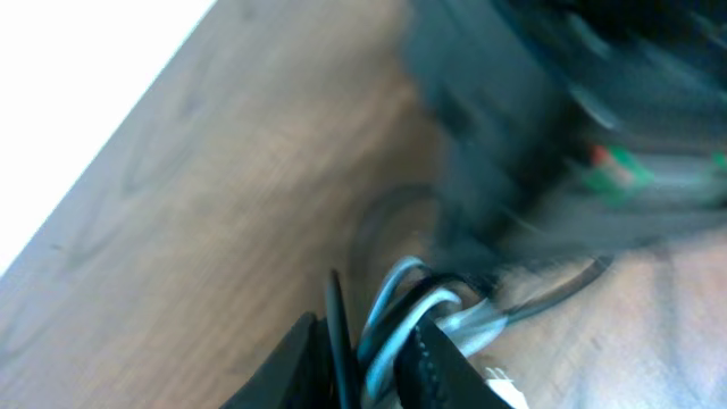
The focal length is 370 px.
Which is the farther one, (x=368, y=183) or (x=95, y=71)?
(x=95, y=71)

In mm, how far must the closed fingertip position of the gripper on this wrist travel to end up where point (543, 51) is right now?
77

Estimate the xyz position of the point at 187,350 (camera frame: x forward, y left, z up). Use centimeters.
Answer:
(28.4, 13.9, -11.3)

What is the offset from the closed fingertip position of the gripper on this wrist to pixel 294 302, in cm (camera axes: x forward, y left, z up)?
(17.3, 5.1, -3.7)

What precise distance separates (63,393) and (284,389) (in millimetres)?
375

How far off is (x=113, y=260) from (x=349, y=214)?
24.8 centimetres

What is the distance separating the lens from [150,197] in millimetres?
369

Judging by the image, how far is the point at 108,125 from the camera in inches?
17.18

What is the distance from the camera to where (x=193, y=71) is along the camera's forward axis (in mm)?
429

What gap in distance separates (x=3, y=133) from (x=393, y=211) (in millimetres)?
407

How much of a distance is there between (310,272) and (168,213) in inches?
6.80

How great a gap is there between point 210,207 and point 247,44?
198 millimetres

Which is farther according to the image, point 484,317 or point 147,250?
point 147,250

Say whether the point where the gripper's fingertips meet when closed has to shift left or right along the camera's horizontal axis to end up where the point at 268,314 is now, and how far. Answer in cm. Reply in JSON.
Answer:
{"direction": "left", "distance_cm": 7.1}

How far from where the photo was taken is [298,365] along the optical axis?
71 mm

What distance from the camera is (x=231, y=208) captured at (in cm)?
32.5

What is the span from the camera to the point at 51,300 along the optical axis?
362mm

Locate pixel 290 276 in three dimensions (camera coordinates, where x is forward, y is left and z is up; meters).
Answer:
(0.278, 0.058, -0.054)

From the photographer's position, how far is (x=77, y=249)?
0.378 m

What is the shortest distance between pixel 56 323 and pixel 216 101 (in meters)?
0.264

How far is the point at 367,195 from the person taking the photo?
0.281m

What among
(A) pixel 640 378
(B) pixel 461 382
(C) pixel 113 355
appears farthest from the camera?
(C) pixel 113 355

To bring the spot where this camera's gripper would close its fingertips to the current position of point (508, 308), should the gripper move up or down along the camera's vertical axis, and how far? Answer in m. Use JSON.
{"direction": "down", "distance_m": 0.028}

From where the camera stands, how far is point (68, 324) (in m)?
0.342

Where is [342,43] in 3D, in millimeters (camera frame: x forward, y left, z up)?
(356, 24, 156)

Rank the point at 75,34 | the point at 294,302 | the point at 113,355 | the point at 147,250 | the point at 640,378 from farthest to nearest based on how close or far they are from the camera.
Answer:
the point at 75,34 → the point at 147,250 → the point at 113,355 → the point at 294,302 → the point at 640,378

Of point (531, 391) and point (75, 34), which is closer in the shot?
point (531, 391)
